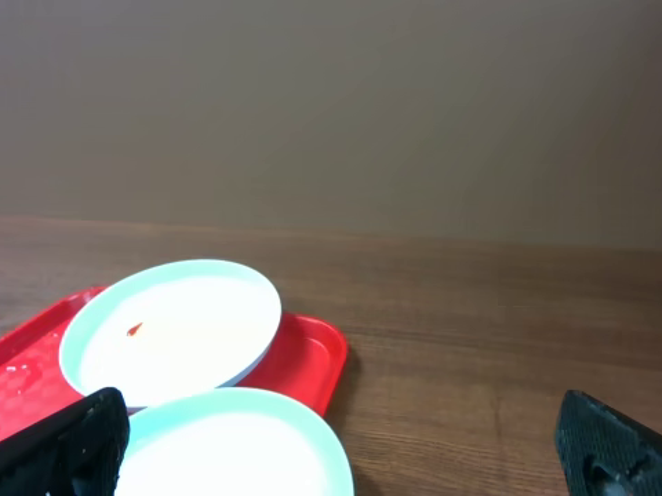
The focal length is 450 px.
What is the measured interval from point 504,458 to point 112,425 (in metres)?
0.286

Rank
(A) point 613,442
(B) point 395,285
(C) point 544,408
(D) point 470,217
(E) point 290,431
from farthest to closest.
(D) point 470,217 > (B) point 395,285 > (C) point 544,408 > (E) point 290,431 > (A) point 613,442

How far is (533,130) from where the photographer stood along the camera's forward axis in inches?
21.31

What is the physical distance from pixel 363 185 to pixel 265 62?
0.652ft

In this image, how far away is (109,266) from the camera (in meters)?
0.555

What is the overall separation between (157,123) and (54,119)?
0.156m

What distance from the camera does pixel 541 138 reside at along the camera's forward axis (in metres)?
0.544

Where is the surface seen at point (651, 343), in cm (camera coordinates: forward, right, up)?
(40.7, 30.0, -9.0)

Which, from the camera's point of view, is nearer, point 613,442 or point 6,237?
point 613,442

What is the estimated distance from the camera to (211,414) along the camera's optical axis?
0.317m

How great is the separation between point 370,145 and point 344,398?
13.50 inches

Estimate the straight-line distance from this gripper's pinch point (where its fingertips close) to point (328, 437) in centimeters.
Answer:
20.2

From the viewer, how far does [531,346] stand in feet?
1.338

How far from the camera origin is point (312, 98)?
0.567m

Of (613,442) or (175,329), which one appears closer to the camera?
(613,442)

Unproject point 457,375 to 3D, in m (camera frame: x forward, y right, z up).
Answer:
(0.375, 0.107, -0.108)

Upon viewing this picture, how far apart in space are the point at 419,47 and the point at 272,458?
1.512 ft

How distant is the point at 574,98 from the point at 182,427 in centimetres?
53.5

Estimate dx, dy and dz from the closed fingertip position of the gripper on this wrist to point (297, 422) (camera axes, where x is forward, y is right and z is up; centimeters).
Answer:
(20.5, -2.5, -8.2)

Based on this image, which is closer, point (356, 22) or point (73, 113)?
point (356, 22)

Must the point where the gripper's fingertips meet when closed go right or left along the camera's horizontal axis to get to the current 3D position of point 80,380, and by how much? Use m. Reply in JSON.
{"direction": "left", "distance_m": 0.197}

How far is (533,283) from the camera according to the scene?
50.9 cm

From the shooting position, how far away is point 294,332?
42.6 cm

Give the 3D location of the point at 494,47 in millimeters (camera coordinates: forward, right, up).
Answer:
(509, 189, 232)

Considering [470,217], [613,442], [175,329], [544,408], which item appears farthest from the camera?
[470,217]

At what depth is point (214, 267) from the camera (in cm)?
47.1

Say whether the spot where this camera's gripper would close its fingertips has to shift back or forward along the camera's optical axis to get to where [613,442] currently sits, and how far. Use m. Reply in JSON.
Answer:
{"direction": "back", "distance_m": 0.020}
